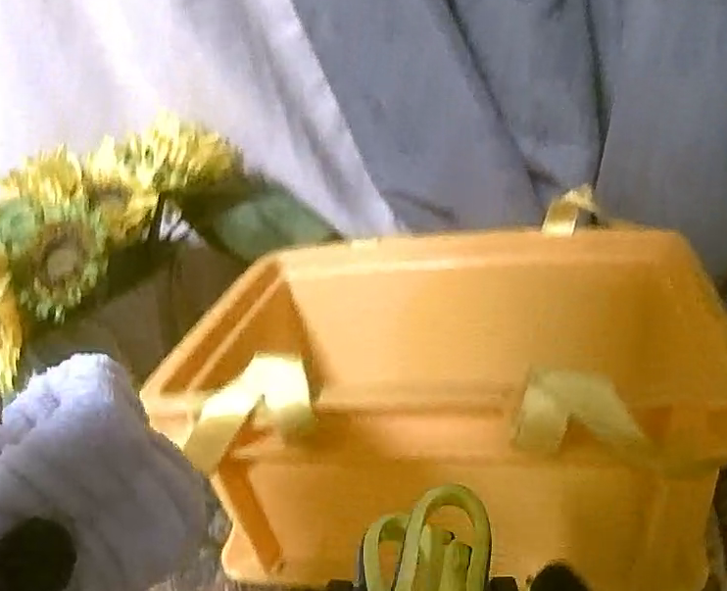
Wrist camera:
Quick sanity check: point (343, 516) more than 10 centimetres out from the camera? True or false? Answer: True.
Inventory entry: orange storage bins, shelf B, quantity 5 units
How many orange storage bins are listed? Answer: 5 units
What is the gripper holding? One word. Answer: Nothing
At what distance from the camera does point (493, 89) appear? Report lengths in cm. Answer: 40.4 centimetres.
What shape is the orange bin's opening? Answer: The orange bin's opening is roughly rectangular.
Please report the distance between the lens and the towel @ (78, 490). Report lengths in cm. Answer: 12.7 centimetres.
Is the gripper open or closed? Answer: The gripper looks closed, with its fingers close together.
